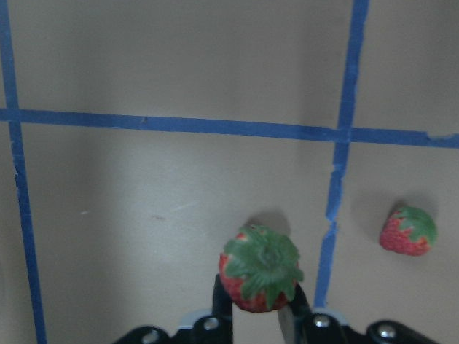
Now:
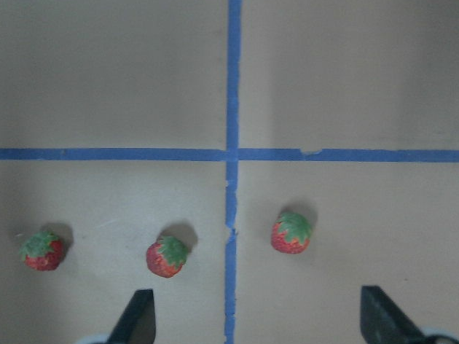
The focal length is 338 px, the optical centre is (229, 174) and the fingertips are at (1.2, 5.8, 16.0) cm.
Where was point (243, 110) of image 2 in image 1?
[363, 81]
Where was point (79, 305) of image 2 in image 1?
[146, 295]
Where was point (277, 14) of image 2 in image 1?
out of view
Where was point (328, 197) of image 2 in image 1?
[454, 192]
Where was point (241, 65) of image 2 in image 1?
[367, 27]
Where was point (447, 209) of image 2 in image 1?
out of view
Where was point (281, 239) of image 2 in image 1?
[403, 238]
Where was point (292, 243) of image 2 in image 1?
[418, 243]
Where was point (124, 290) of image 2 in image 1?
[200, 282]
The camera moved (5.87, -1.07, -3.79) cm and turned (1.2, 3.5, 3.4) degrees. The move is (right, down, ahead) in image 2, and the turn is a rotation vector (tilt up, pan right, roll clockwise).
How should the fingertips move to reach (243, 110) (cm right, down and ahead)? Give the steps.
Same point in image 1: (363, 81)
Lens distortion: small
Without the rotation = (363, 81) rotated by (-1.2, -3.5, -3.4) degrees = (334, 84)
Shift in x = 334 - 243 = 91 px
Pixels from centre = 334 - 229 = 105 px
Depth = (focal length × move right - pixels from centre × move ahead) / shift = (338 × 5.87 - 105 × (-3.79)) / 91 = (1984.06 - (-397.95)) / 91 = 2382.01 / 91 = 26.2 cm
Right of the camera = (x - centre x) × depth / focal length = (243 - 229) × 26.2 / 338 = 1.1 cm
Down from the camera = (y - centre y) × depth / focal length = (110 - 174) × 26.2 / 338 = -5.0 cm
Offset = (right, down, depth) - fingertips = (1.1, -5.0, 26.2) - (1.2, 5.8, 16.0) = (-0.1, -10.8, 10.2) cm
Between the fingers? no
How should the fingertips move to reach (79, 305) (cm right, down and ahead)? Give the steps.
Same point in image 1: (146, 295)
Lens distortion: small
Without the rotation = (146, 295) rotated by (-1.2, -3.5, -3.4) degrees = (131, 311)
Shift in x = 131 - 79 = 52 px
Pixels from centre = 131 - 229 = -98 px
Depth = (focal length × move right - pixels from centre × move ahead) / shift = (338 × 5.87 - (-98) × (-3.79)) / 52 = (1984.06 - 371.42) / 52 = 1612.64 / 52 = 31.0 cm
Right of the camera = (x - centre x) × depth / focal length = (79 - 229) × 31.0 / 338 = -13.8 cm
Down from the camera = (y - centre y) × depth / focal length = (305 - 174) × 31.0 / 338 = 12.0 cm
Offset = (right, down, depth) - fingertips = (-13.8, 12.0, 31.0) - (1.2, 5.8, 16.0) = (-15.0, 6.2, 15.0) cm
Between the fingers? no
